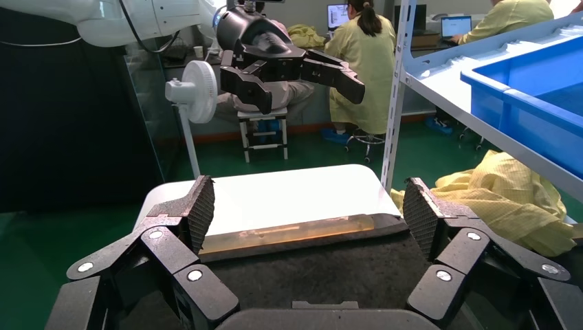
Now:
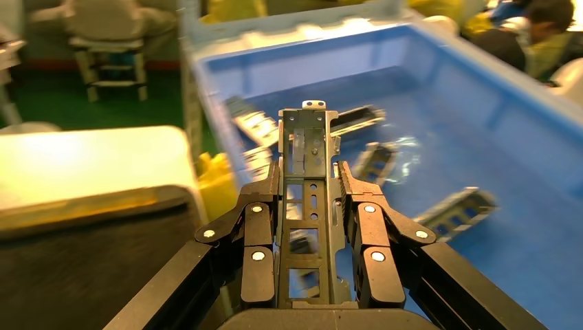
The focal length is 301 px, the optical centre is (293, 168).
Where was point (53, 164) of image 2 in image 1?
[276, 196]
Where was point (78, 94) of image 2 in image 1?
[235, 156]
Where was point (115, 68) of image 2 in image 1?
[262, 134]
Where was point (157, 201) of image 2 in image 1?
[376, 227]
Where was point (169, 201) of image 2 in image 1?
[389, 226]
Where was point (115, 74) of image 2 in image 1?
[262, 139]
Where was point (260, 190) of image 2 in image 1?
moved
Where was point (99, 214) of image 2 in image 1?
[330, 237]
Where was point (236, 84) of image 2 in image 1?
hidden
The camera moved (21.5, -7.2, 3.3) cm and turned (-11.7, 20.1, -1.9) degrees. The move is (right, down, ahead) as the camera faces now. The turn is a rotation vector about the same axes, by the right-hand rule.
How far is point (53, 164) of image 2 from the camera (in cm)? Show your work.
Match in image 1: (276, 196)
Lens distortion: small
With the camera's turn undone = (276, 196) rotated by (11.7, -20.1, 1.9) degrees = (163, 131)
Shift in x = 163 - 53 = 110 px
Pixels from centre = 163 - 293 = -130 px
Depth = (focal length * move right - pixels from centre * move ahead) / shift = (301 * 21.5 - (-130) * 3.3) / 110 = (6471.5 - (-429)) / 110 = 6900.5 / 110 = 62.7 cm
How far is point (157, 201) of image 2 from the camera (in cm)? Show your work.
Match in image 1: (376, 227)
Lens distortion: small
With the camera's turn undone = (376, 227) rotated by (11.7, -20.1, 1.9) degrees = (267, 164)
Shift in x = 267 - 157 = 110 px
Pixels from centre = 267 - 293 = -26 px
Depth = (focal length * move right - pixels from centre * move ahead) / shift = (301 * 21.5 - (-26) * 3.3) / 110 = (6471.5 - (-85.8)) / 110 = 6557.3 / 110 = 59.6 cm
